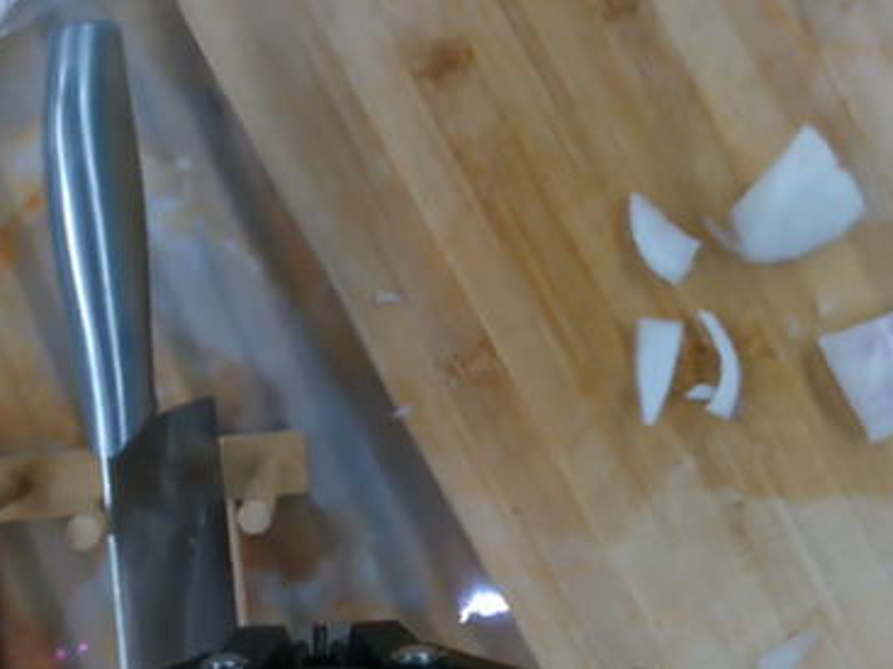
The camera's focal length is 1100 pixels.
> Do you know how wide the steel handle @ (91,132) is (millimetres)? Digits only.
24
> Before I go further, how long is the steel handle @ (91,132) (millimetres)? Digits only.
115
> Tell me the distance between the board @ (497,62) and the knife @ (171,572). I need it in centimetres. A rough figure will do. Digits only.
20
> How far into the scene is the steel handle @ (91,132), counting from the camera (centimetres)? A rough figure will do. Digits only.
29
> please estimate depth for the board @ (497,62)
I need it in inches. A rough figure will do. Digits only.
15
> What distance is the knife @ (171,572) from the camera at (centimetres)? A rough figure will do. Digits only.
33
